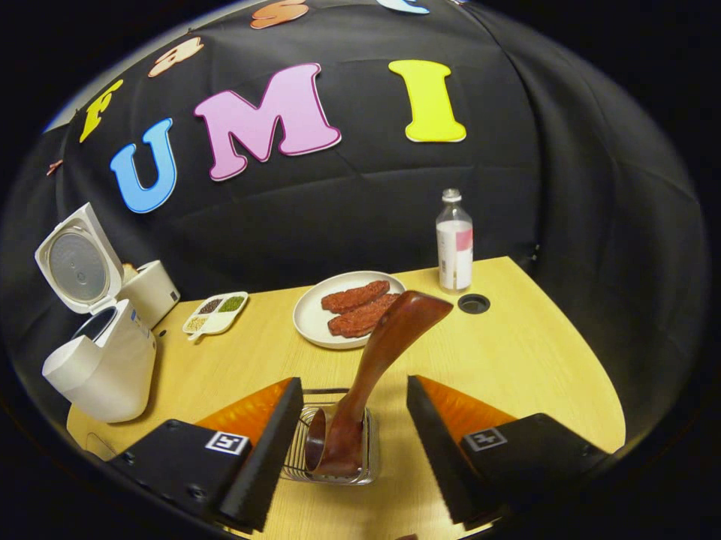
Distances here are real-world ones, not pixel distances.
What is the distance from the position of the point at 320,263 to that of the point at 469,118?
591 millimetres

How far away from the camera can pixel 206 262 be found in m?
0.619

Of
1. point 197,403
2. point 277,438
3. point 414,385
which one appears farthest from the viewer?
point 197,403

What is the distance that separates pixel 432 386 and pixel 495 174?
24.29 inches

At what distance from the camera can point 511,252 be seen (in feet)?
2.058

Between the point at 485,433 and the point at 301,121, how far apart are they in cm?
62.5

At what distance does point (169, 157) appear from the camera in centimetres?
43.9

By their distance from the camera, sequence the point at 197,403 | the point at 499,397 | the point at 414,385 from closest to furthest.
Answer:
the point at 414,385
the point at 499,397
the point at 197,403

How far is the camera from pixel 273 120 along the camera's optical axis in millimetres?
437

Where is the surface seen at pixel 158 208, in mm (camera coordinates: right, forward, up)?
(-604, 514, 216)

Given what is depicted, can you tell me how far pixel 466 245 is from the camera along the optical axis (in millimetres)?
343

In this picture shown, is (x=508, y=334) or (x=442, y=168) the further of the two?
(x=442, y=168)

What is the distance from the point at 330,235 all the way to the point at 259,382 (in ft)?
1.370

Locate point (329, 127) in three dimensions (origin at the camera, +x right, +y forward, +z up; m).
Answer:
(-0.068, 0.457, 0.368)

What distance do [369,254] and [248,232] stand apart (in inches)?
12.88

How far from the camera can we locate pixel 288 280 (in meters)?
0.656

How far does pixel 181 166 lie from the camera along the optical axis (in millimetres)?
463

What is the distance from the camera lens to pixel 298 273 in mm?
645

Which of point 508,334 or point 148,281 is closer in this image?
point 508,334

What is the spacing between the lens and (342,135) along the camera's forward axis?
46.9 centimetres

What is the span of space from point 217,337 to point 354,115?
2.022 ft

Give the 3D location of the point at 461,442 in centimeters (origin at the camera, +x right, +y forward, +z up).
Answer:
(4.0, 6.3, -7.5)
